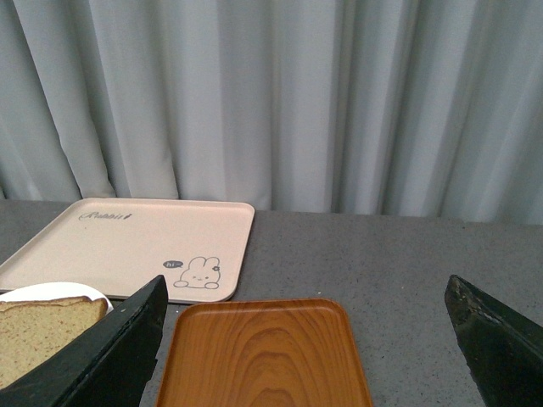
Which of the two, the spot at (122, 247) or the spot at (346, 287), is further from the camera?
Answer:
spot at (122, 247)
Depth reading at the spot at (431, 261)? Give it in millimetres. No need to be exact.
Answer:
547
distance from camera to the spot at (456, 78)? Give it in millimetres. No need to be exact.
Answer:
545
